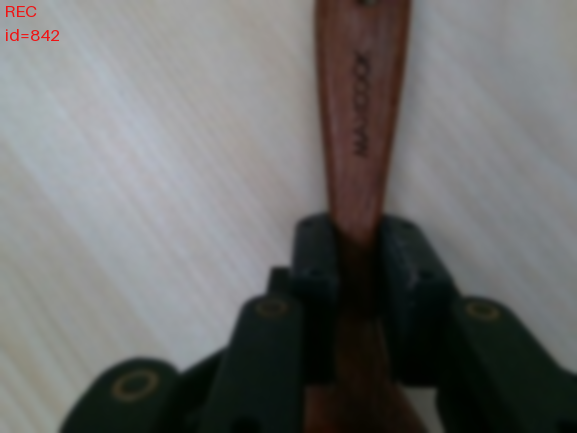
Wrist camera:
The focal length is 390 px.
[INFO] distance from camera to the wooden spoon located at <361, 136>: 8.3cm
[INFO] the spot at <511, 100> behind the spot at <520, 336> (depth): 4.5cm
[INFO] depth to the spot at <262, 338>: 6.1cm
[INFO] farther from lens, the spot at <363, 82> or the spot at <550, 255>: the spot at <550, 255>
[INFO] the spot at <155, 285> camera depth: 11.9cm
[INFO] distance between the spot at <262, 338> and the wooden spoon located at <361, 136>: 4.7cm
